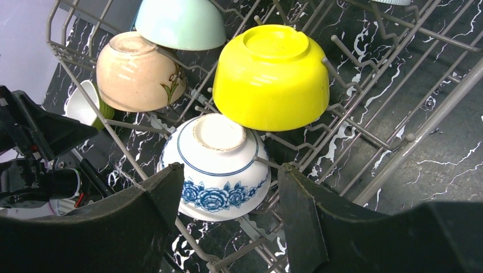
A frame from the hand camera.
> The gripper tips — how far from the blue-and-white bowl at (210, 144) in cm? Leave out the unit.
6.8
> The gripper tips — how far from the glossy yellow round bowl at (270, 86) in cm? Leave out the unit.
7.7
